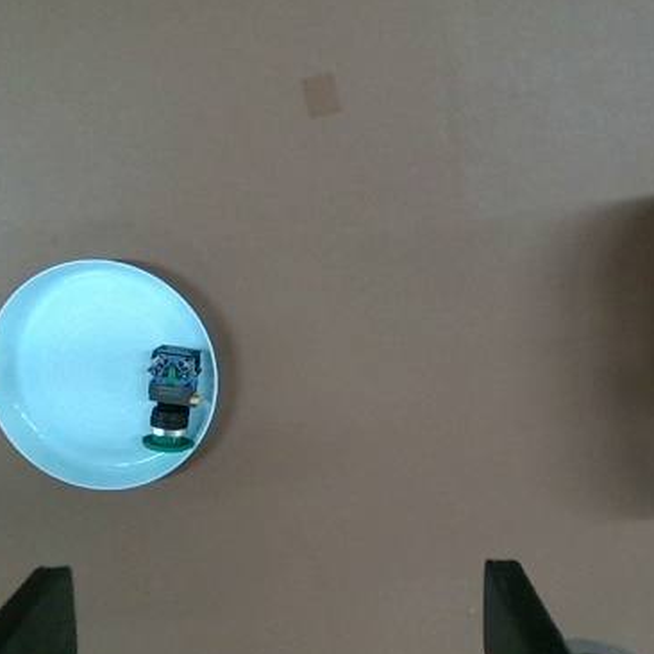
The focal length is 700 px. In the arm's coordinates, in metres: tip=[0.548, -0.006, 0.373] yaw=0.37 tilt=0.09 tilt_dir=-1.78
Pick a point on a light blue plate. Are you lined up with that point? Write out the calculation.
Light blue plate: at (74, 340)
Spot straight below the gripper: (339, 311)
Error right in the picture ~ -0.212 m
Error up in the picture ~ -0.021 m
Picture right, in the arm's axes = (cos(yaw), sin(yaw)) = (cos(0.37), sin(0.37)) = (0.932, 0.362)
Picture up, in the arm's axes = (-sin(yaw), cos(yaw)) = (-0.362, 0.932)
Move = error right * picture right + error up * picture up = -0.212 * (0.932, 0.362) + (-0.021) * (-0.362, 0.932) = (-0.190, -0.096) m
New position = tip + move = (0.548, -0.006) + (-0.190, -0.096) = (0.358, -0.102) m
Length of the move = sqrt((-0.190)**2 + (-0.096)**2) = 0.213 m
Lined up (within 0.02 m)? 0.213 >= 0.02, so no
